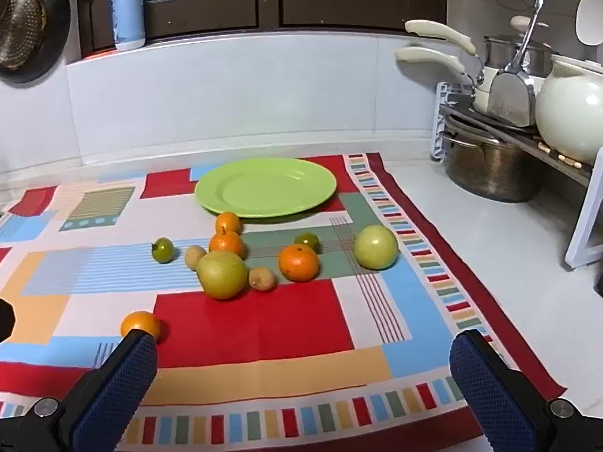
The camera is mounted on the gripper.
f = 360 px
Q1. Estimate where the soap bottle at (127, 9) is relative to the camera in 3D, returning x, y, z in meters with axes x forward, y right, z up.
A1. (0.486, -0.312, 0.380)

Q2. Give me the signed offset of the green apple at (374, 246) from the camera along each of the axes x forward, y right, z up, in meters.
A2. (0.372, 0.074, -0.023)

